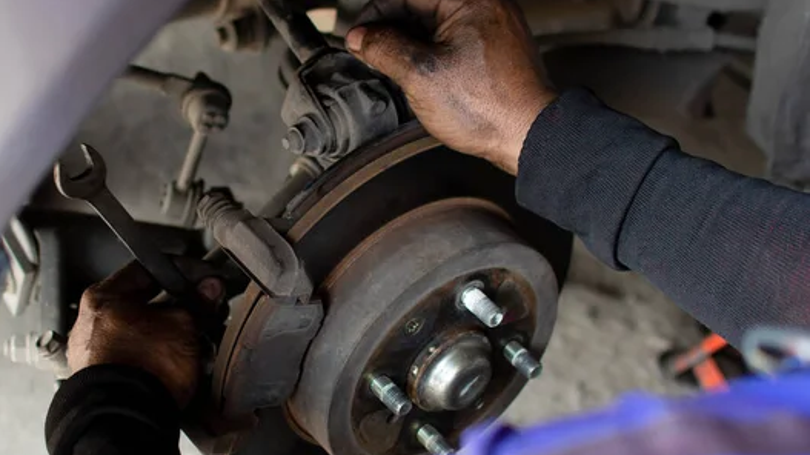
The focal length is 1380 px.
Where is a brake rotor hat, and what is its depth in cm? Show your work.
Pixel: (426, 352)
Endpoints: (328, 451), (506, 220)
Apparent span = √((506 - 328)² + (451 - 220)²) = 292 px
True span ≈ 18.7 cm
Distance = focal length · true span / apparent span = 1380 · 18.7 / 292 = 88.4 cm
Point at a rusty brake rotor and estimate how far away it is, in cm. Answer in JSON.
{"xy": [375, 302], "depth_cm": 85.5}
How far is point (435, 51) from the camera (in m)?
0.826
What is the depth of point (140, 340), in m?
0.840
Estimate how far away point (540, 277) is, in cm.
92.4
